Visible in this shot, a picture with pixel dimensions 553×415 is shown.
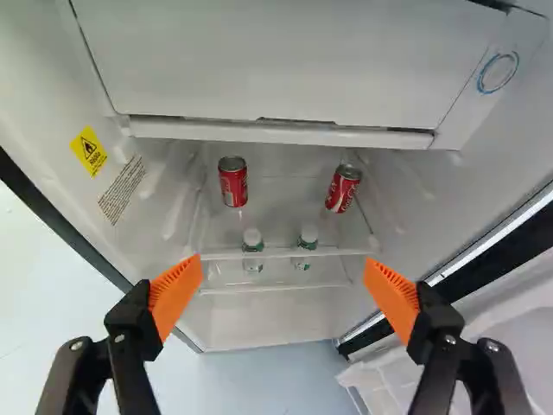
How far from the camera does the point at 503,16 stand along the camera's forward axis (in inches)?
6.08

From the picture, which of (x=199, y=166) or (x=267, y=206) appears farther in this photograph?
(x=267, y=206)

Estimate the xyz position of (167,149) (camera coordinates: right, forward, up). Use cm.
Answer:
(-17.6, 30.7, 10.0)

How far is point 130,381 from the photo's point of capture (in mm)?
83

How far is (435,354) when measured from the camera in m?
0.095

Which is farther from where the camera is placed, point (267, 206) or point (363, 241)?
point (267, 206)

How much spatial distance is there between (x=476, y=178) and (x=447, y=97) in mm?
104

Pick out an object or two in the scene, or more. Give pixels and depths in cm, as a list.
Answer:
- yellow warning label (88, 151): 16.5 cm

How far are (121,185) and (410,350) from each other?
276 millimetres

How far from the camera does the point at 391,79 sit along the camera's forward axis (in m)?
0.187

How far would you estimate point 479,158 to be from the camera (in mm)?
235

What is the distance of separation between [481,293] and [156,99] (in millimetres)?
403

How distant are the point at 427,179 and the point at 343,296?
421 mm

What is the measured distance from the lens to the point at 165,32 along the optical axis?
0.472 feet

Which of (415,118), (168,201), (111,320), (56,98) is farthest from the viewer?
(168,201)

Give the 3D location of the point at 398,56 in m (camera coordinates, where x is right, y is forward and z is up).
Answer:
(0.097, 0.173, 0.136)

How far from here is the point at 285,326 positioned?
64.6cm

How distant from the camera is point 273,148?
0.508m
